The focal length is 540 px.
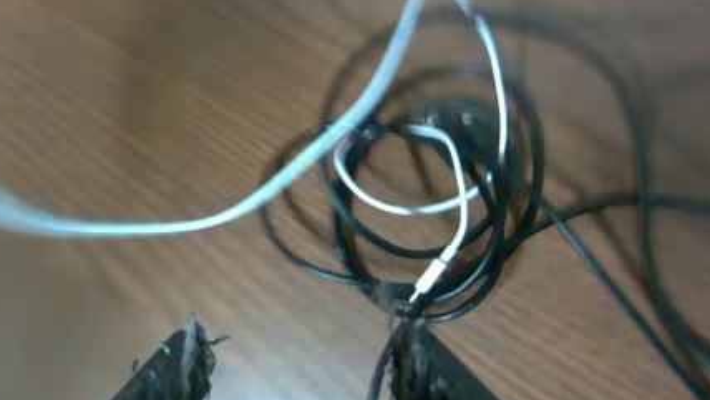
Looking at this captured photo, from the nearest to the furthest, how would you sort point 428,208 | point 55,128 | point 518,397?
1. point 518,397
2. point 428,208
3. point 55,128

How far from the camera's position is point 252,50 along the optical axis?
344mm

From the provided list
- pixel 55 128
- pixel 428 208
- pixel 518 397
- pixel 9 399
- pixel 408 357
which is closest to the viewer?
pixel 408 357

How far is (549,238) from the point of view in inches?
11.17

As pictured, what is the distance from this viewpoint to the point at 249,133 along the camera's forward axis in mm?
331

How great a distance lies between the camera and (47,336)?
1.077ft

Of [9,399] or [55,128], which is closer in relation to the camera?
[9,399]

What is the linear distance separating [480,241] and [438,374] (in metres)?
0.22

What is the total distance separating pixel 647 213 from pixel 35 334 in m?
0.36

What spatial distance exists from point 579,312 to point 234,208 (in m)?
0.19

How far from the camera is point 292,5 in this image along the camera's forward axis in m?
0.34

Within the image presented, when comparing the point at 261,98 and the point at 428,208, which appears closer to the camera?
the point at 428,208

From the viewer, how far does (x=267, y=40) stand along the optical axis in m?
0.34

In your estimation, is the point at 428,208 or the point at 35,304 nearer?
the point at 428,208

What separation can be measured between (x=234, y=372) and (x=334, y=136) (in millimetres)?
146

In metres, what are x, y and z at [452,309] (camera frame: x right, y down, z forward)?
(0.048, 0.056, 0.285)

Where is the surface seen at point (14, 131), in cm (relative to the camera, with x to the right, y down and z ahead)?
(-25.4, -5.1, 37.1)

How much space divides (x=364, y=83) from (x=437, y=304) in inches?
5.24

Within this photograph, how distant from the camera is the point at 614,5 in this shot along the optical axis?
0.30 metres

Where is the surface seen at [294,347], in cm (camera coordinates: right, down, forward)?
(-3.4, 8.1, 29.6)

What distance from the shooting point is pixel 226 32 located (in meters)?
0.35

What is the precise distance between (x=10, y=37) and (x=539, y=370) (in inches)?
17.16

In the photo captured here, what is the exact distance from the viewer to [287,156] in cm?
32.2
